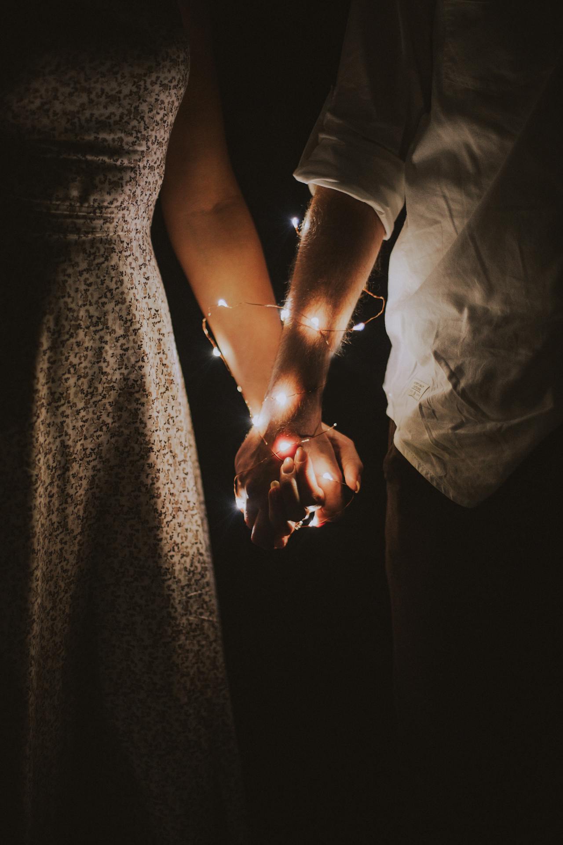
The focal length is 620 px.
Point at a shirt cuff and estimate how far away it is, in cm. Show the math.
Position in the image: (354, 168)
Edge pixels: (310, 137), (403, 203)
Size in pixels = sqrt((403 - 310)**2 + (203 - 137)**2) = 114 px
Real size ~ 13.5 cm
Distance from the camera = focal length * real size / size in pixels = 620 * 13.5 / 114 = 73.4 cm
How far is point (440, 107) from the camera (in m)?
0.69
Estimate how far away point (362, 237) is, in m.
0.77
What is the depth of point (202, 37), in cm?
86.9
